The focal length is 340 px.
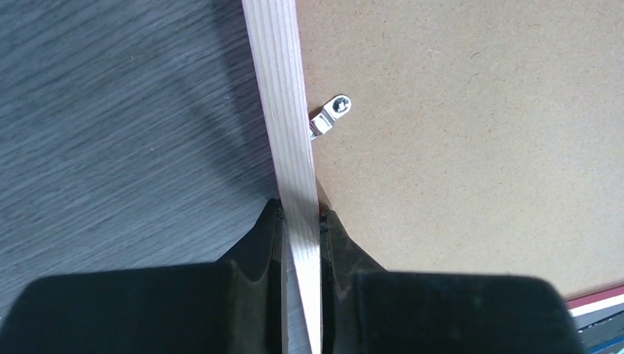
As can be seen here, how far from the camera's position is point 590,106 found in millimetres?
157

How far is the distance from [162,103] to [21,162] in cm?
5.5

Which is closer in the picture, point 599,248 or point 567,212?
point 567,212

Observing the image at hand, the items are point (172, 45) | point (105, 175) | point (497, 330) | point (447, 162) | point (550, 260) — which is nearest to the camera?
point (497, 330)

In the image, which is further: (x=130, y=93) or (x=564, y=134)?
(x=564, y=134)

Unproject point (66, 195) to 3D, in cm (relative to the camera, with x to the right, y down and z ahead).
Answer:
(-9.5, 0.7, 13.0)

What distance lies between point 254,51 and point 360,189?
0.079 m

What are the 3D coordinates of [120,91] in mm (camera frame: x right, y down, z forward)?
(-64, -29, 113)

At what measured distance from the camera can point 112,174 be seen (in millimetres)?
130

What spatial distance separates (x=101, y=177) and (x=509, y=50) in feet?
0.551

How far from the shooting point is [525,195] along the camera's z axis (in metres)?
0.186

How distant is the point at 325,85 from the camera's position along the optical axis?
12.5 centimetres

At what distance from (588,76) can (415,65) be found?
0.086 metres

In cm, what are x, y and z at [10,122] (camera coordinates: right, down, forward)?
(-10.0, -1.8, 11.1)

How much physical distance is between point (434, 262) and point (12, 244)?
0.209 meters

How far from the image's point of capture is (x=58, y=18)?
0.098 meters

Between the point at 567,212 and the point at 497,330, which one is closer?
the point at 497,330

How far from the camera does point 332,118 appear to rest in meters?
0.133

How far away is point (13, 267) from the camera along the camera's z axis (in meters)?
0.144

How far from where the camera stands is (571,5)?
12.8cm

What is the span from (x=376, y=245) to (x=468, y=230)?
55mm

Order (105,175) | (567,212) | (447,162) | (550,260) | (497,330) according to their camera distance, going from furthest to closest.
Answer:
(550,260), (567,212), (447,162), (105,175), (497,330)

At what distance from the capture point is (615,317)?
0.327 m
